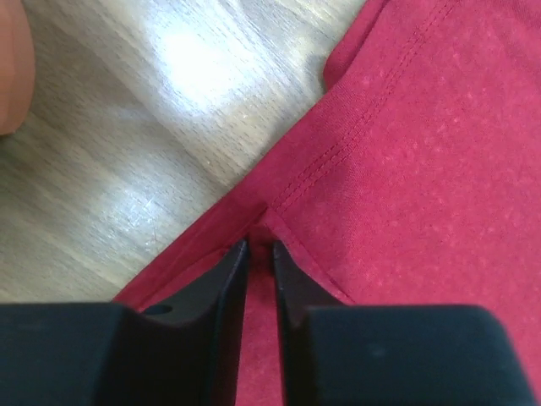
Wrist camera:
Input: The red cloth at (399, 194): still ahead of the fingertips after they advance 0.05m in the direction they face?
Output: no
Input: what's the side-to-side gap from the fingers to the red cloth
In m, please.
Output: 0.065 to the right
